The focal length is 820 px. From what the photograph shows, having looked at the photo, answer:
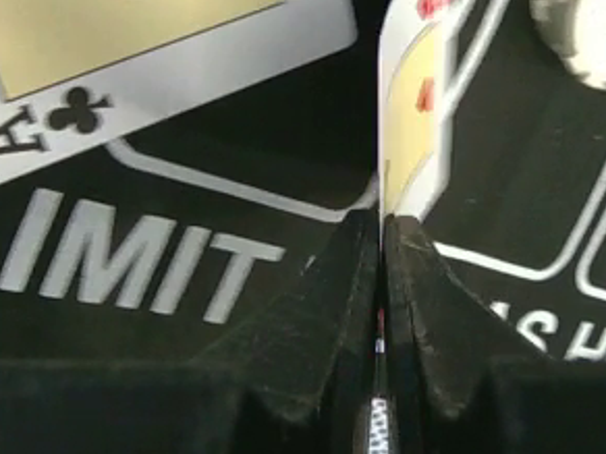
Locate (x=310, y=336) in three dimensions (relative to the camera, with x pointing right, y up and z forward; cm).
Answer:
(0.1, -1.1, 8.9)

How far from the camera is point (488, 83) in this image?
20.4 cm

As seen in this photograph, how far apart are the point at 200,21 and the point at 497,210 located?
103mm

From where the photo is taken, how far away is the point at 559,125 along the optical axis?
0.222 meters

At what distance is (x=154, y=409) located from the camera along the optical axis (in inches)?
1.36

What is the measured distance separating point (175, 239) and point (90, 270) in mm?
18

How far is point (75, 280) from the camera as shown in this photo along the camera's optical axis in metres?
0.178

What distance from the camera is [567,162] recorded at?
0.230 m

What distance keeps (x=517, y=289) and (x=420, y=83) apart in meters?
0.091

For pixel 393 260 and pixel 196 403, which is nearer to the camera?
pixel 196 403

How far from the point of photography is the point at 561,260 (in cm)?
24.7

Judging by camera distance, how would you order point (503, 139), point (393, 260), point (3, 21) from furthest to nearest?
point (503, 139) → point (3, 21) → point (393, 260)

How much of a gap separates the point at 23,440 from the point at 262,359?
0.049m

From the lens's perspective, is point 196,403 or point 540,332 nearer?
point 196,403

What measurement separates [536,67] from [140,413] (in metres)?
0.194

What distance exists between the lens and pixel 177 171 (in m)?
0.177

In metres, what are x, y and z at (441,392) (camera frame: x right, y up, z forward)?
(0.011, -0.013, 0.068)

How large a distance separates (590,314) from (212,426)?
24.8cm

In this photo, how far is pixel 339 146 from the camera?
19.2cm

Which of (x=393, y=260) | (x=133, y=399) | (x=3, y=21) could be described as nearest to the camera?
(x=133, y=399)

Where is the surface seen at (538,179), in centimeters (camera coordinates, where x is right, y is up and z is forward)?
(6.7, 1.3, 22.7)

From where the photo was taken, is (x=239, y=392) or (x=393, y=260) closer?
(x=239, y=392)

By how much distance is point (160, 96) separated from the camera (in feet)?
0.550
